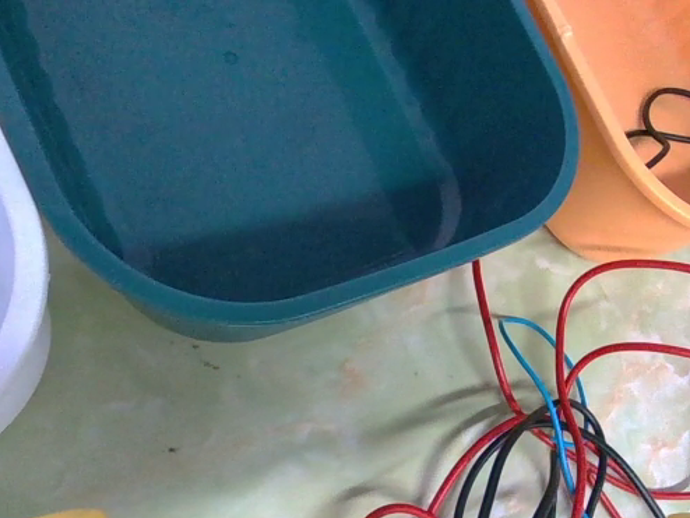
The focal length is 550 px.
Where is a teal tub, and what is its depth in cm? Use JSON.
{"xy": [307, 300], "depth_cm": 13.4}
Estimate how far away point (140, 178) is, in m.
0.193
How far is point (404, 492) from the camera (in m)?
0.199
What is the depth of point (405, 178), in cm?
22.8
